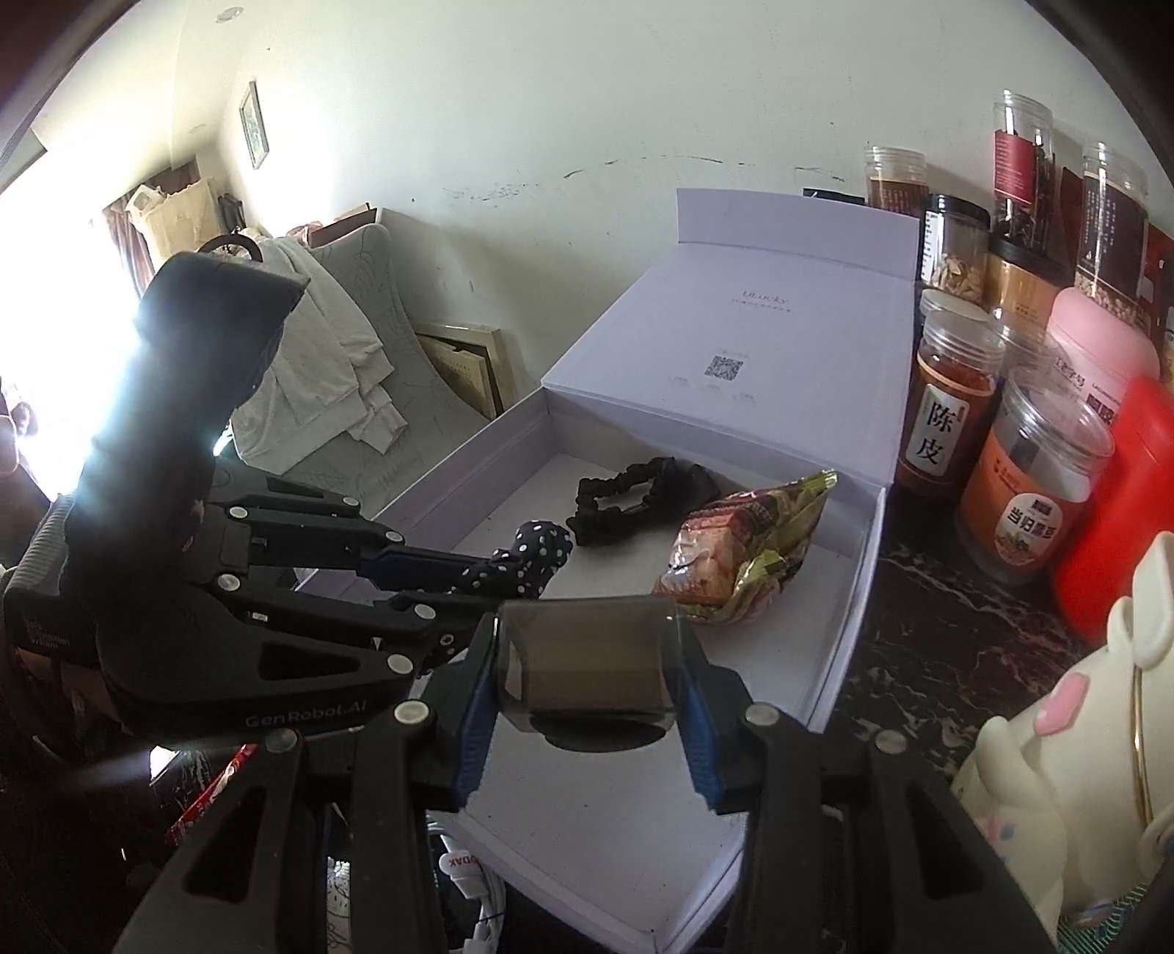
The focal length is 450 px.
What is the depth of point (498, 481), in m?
0.29
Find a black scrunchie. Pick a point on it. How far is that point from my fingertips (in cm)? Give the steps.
Where the fingertips would meet: pixel (587, 631), depth: about 12.9 cm
Black scrunchie: pixel (679, 488), depth: about 25.8 cm
Ahead = object depth - fingertip depth = 25.8 - 12.9 = 12.9 cm
Right of the fingertips: about 5.4 cm
Down from the fingertips: about -4.7 cm
Straight-line distance = sqrt(ahead^2 + right^2 + down^2) = sqrt(12.9^2 + 5.4^2 + (-4.7)^2) = 14.8 cm
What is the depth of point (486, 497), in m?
0.29
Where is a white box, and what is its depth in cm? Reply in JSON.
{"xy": [797, 289], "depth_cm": 28.6}
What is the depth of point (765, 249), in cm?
33.2
